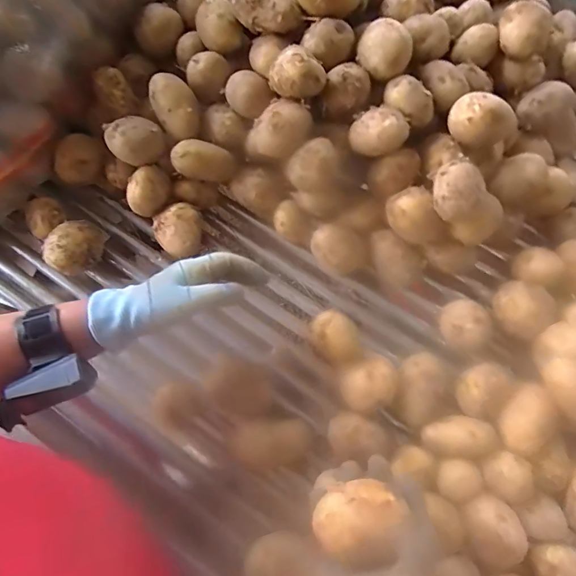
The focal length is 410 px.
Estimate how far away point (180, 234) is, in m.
0.528
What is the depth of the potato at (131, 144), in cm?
53.4
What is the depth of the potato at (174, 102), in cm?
53.8
